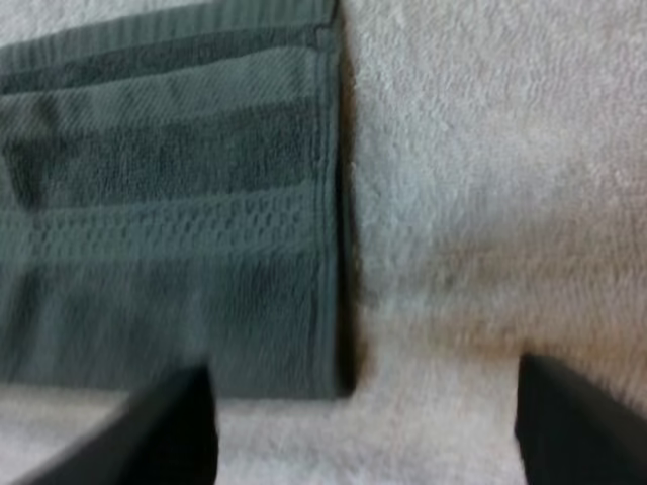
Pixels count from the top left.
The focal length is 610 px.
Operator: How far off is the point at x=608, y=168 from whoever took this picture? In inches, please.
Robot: 6.2
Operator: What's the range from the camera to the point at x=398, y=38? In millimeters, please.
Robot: 176
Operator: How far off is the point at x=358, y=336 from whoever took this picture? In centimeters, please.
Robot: 18.4
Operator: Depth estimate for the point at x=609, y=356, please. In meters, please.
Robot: 0.160
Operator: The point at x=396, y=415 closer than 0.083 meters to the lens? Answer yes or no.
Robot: No
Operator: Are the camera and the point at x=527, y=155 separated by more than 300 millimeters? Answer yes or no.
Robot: No
